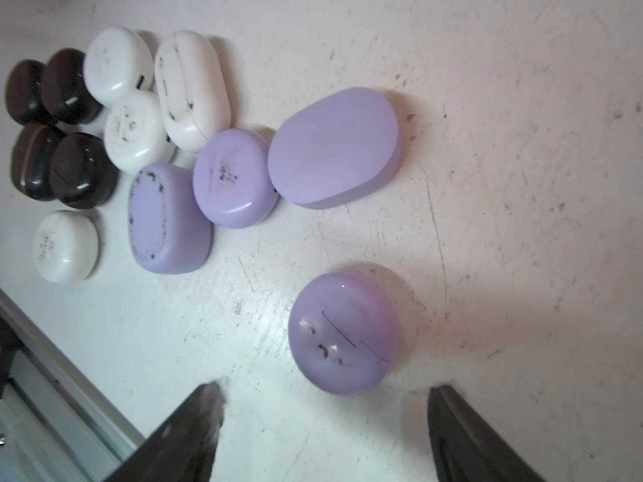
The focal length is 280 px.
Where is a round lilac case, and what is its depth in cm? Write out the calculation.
Position in the image: (344, 329)
Edge pixels: (292, 307), (393, 361)
Size in pixels = sqrt((393 - 292)^2 + (361 - 307)^2) = 115 px
Actual size ≈ 4.8 cm
Depth = focal length * actual size / size in pixels = 280 * 4.8 / 115 = 11.7 cm
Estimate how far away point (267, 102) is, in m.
0.158
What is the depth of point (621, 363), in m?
0.100
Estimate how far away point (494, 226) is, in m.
0.116
